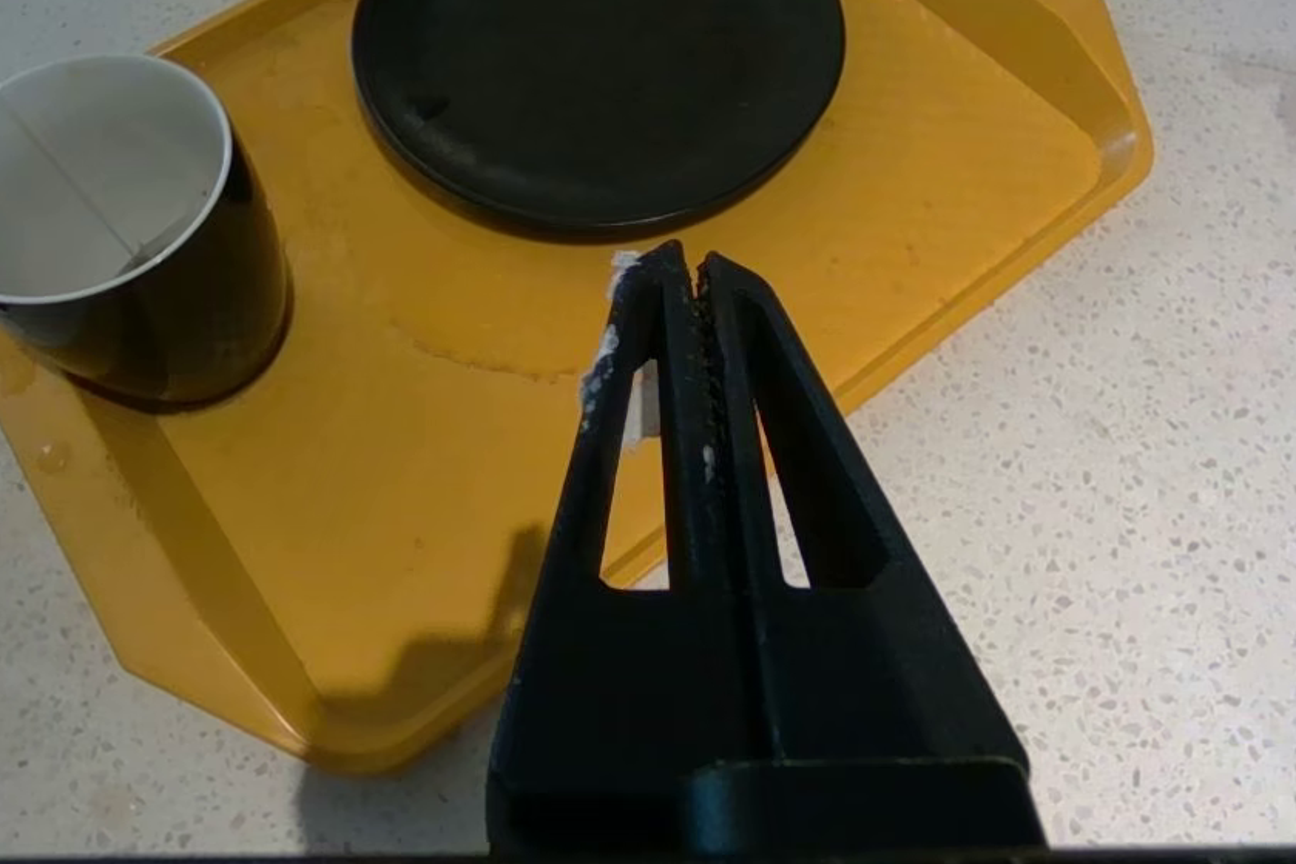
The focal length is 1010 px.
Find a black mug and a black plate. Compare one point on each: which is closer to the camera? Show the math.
Black mug: pixel (94, 224), depth ≈ 33.7 cm
Black plate: pixel (602, 23), depth ≈ 42.4 cm
Compare the depths: 33.7 < 42.4
Answer: black mug
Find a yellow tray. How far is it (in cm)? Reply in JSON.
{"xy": [300, 525], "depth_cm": 33.2}
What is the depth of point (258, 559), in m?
0.327
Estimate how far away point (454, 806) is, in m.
0.292
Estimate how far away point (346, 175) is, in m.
0.398
